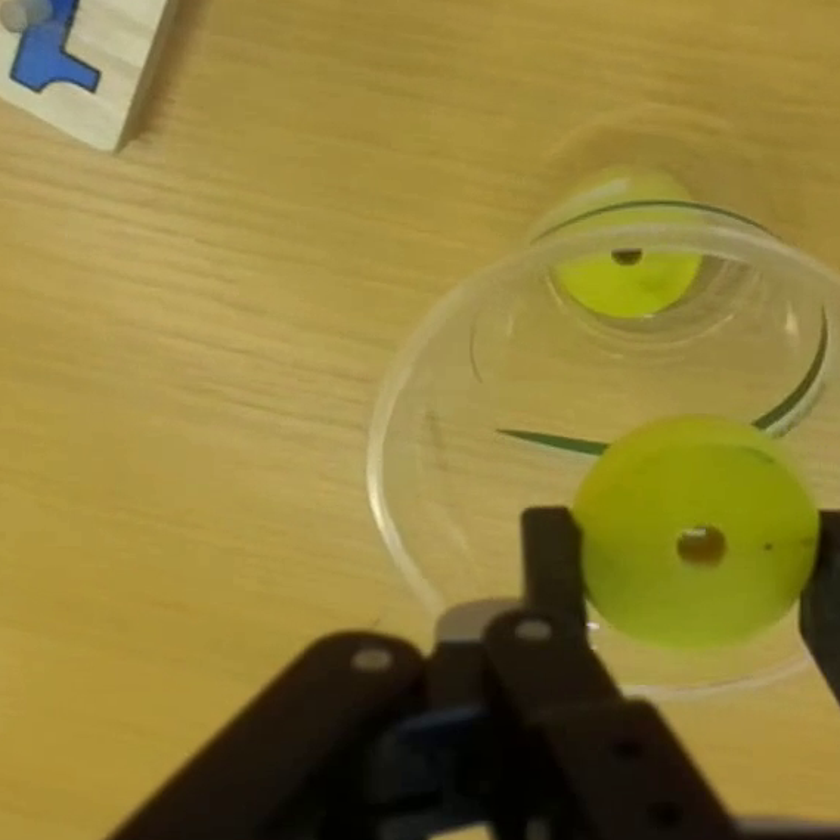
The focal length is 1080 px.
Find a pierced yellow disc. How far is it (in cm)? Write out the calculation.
Location: (693, 508)
Opposite edges: (681, 418), (717, 646)
Span in the image = √((717 − 681)² + (646 − 418)²) = 231 px
True span ≈ 3.5 cm
Distance from the camera = focal length × true span / span in the image = 1080 × 3.5 / 231 = 16.4 cm
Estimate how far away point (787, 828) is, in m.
0.10
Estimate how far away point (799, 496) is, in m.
0.16
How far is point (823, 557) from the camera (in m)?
0.16
